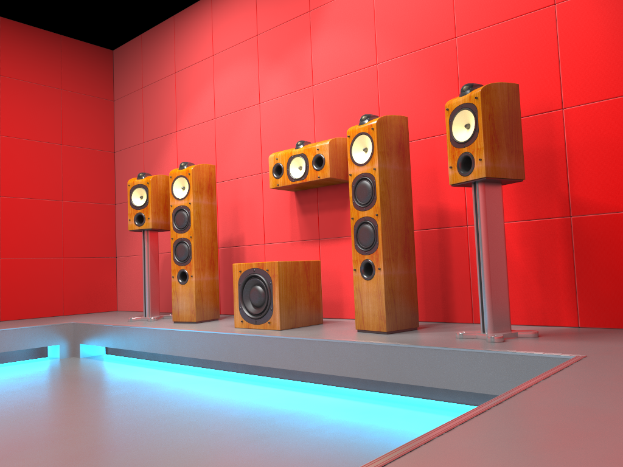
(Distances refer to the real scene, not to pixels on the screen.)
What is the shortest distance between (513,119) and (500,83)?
0.16m

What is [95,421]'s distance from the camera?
2115 millimetres

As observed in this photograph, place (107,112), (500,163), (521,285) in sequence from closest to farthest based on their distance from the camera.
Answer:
(500,163)
(521,285)
(107,112)

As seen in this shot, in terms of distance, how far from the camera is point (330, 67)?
3.41 meters

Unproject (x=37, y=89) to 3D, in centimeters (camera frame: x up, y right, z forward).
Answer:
(124, -235, 464)

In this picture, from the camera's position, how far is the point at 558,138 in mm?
2498

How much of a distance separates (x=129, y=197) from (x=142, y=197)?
0.10 meters

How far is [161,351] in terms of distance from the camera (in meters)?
3.18

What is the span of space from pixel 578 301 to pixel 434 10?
1.69 meters

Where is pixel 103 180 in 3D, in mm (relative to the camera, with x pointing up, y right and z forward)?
(496, -1937, 5031)

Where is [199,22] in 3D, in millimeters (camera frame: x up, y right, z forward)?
(1691, -893, 4314)

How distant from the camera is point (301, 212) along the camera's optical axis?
11.6 ft

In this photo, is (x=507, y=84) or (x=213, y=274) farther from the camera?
(x=213, y=274)

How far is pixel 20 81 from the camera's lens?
4.54 m

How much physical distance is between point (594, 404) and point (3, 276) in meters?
4.42

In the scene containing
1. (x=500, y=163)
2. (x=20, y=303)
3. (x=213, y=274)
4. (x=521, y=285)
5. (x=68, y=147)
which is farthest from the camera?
(x=68, y=147)

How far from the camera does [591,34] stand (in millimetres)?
2417

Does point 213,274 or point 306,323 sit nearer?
point 306,323

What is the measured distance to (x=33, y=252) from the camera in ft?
14.8

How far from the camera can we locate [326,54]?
344 centimetres

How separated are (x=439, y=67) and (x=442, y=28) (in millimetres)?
209

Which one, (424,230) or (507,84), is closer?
(507,84)

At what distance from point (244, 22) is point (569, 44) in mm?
2333
